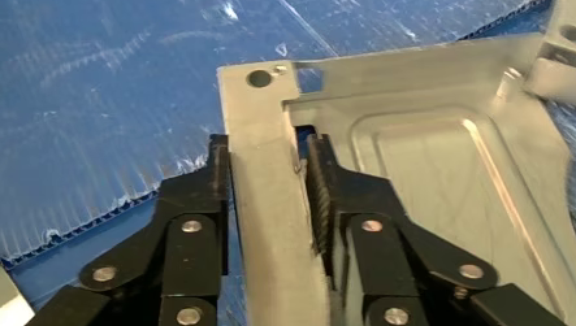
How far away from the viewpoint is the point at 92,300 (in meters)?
0.097

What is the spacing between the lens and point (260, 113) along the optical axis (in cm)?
17.4

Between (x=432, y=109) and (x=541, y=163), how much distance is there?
0.132 ft

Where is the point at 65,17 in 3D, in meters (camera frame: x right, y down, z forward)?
(-0.102, -0.067, 0.249)

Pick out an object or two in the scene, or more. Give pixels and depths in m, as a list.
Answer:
- bracket [438,174]: 0.197 m

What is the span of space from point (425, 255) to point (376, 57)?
98mm

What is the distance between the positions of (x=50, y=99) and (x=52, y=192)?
0.046 m

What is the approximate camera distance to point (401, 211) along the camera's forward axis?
13.0 centimetres

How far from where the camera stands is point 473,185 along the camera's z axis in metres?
0.194

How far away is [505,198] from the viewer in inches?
7.55

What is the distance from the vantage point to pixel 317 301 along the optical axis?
0.455 ft

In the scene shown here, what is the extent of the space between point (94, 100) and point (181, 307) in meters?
0.145

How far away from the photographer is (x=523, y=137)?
20.7 cm

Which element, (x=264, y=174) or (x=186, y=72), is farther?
(x=186, y=72)

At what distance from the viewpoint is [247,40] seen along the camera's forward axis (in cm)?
24.0

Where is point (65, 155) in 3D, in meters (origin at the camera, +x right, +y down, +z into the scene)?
(-0.082, -0.003, 0.203)

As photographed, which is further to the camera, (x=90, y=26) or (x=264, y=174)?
(x=90, y=26)
